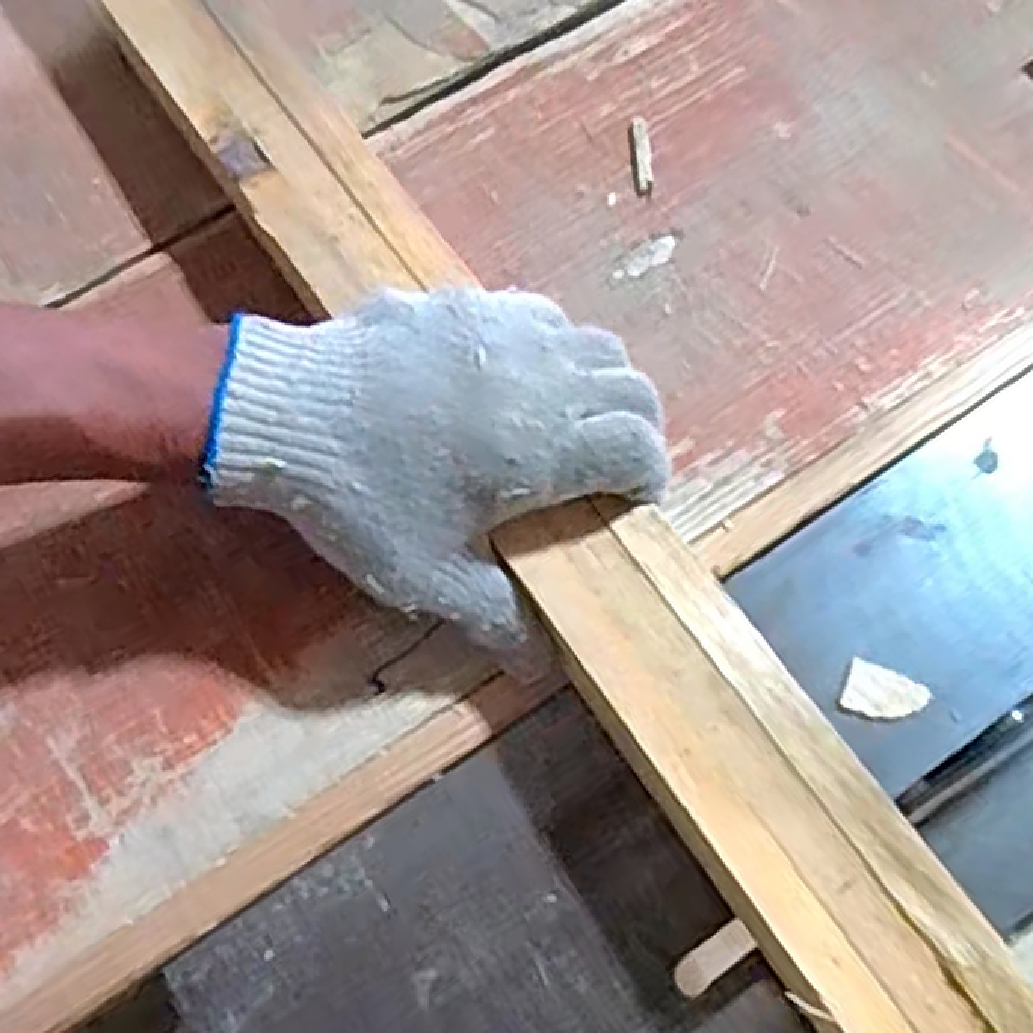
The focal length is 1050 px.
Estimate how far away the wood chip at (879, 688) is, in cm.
37.8
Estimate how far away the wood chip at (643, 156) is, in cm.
47.1
